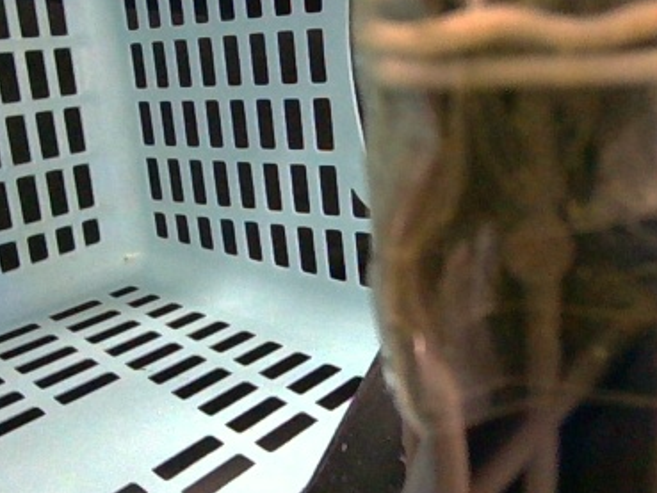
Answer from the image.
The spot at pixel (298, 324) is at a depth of 0.311 m.
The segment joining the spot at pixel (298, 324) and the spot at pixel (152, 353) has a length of 0.062 m.
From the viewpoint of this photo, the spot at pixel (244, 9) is 0.290 m away.
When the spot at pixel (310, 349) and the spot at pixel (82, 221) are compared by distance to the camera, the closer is the spot at pixel (310, 349).
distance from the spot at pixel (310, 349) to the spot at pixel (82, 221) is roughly 0.133 m
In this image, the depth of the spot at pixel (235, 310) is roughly 0.327 m.
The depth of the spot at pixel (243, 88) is 0.306 m.
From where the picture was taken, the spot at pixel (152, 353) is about 0.303 m away.
